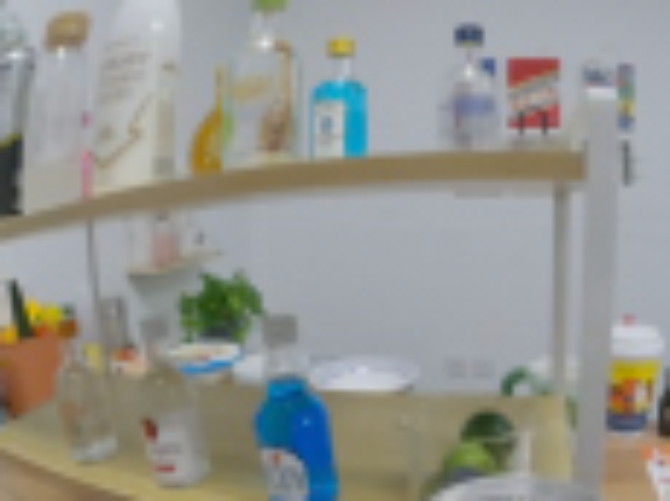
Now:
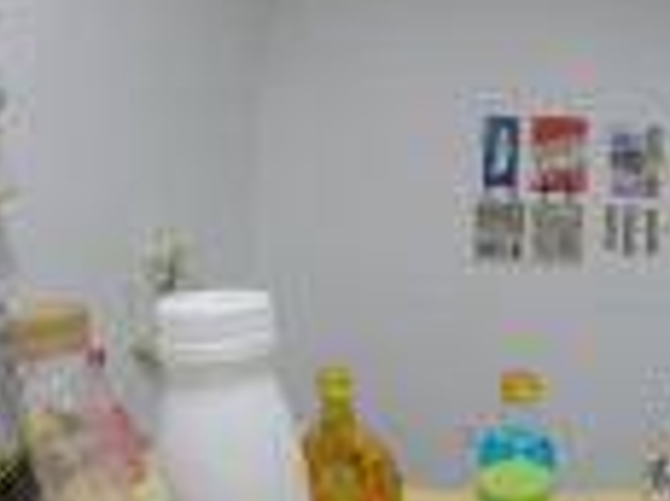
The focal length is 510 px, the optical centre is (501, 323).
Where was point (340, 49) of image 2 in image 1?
[327, 8]
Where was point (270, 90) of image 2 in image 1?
hidden
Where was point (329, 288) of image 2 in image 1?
[318, 227]
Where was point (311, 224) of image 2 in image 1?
hidden
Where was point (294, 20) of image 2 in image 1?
out of view
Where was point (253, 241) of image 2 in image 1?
hidden
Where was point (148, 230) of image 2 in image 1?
hidden
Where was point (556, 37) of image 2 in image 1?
out of view
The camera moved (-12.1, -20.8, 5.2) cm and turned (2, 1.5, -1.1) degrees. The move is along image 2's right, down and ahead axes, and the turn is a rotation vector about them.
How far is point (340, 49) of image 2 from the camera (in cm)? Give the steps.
Same point in image 1: (327, 8)
Lens distortion: too large to triangulate
Depth by eye: about 177.0 cm
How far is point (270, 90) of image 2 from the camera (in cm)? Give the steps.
Same point in image 1: hidden, so can't triangulate
Depth by eye: about 180.4 cm
